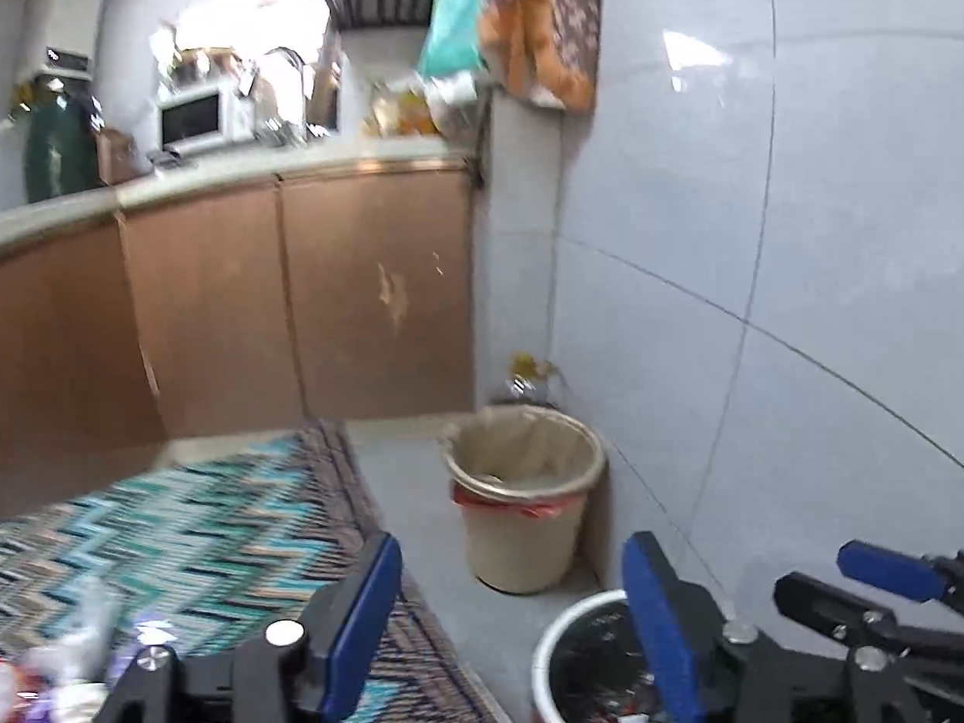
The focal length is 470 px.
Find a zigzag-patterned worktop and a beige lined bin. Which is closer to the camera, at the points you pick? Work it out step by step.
Zigzag-patterned worktop: at (227, 560), depth ≈ 30.8 cm
Beige lined bin: at (523, 491), depth ≈ 71.0 cm
Depths: 30.8 < 71.0
Closer to the camera: zigzag-patterned worktop
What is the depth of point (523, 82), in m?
0.716
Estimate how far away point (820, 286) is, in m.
0.335
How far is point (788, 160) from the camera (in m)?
0.334
